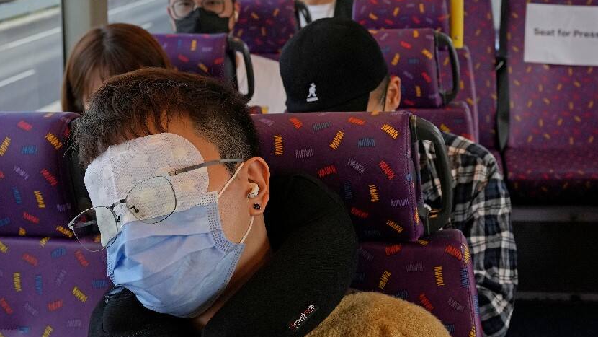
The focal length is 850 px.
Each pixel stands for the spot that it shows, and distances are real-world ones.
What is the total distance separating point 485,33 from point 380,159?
352 centimetres

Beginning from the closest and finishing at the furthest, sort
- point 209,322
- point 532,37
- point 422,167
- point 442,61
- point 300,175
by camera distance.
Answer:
point 209,322 < point 300,175 < point 422,167 < point 442,61 < point 532,37

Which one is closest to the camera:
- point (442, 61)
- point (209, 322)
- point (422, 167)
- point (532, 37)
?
point (209, 322)

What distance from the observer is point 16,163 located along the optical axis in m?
1.64

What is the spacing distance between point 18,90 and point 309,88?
1737 mm

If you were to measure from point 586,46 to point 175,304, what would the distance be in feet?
12.5

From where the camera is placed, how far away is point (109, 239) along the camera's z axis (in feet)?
4.45

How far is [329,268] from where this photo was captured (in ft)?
4.29

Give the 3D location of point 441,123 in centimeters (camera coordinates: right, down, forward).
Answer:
(53, -17, 315)

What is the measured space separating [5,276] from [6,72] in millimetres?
1907

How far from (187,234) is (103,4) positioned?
2815 millimetres

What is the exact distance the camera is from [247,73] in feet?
10.5

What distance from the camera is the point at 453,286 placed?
159 cm

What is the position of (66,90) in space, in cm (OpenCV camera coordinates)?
(-67, -22, 248)

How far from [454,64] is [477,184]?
1320 millimetres

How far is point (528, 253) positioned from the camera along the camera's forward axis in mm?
4051

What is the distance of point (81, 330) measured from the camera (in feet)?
5.69

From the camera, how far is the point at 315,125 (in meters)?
1.61

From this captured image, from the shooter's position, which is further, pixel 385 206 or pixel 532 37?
pixel 532 37

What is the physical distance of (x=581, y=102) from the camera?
4594 millimetres

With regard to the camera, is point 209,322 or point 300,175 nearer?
point 209,322

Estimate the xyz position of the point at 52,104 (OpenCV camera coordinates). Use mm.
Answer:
(-1115, -291, 3915)
